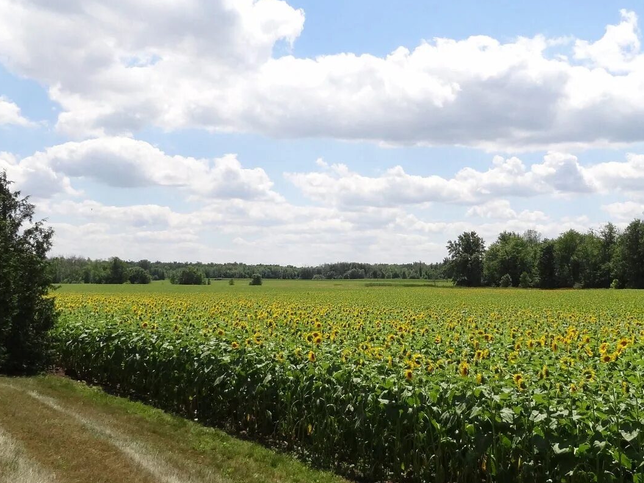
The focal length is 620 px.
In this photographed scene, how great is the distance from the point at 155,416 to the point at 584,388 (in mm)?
8895

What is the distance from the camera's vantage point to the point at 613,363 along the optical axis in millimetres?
7934

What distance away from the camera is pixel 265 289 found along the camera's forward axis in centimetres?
7569

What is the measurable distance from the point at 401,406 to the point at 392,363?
1.35m

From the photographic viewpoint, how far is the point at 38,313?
58.3 ft

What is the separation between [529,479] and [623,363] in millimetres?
2556

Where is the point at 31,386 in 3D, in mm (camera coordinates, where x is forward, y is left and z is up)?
(14947, 6642, -3363)

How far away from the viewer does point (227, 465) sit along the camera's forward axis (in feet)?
30.8

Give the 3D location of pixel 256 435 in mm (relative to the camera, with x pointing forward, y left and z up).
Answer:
(11173, 1136, -3455)

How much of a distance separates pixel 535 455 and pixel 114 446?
6.37 meters

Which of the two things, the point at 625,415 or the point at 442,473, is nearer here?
the point at 625,415

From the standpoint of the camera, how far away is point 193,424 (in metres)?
12.2

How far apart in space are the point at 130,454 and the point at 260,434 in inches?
101

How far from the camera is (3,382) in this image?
14927mm

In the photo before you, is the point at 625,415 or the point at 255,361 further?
the point at 255,361

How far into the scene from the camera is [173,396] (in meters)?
13.6

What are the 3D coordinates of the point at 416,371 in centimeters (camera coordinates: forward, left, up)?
(845, -130, -178)

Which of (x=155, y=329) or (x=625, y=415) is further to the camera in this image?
(x=155, y=329)

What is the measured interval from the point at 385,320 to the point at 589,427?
12118 mm

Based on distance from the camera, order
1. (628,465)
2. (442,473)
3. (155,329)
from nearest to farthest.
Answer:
(628,465) < (442,473) < (155,329)

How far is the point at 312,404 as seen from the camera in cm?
962

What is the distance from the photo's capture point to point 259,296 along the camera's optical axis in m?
47.9

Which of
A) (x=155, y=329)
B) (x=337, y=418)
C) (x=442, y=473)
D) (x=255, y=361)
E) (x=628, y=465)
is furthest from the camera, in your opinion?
(x=155, y=329)
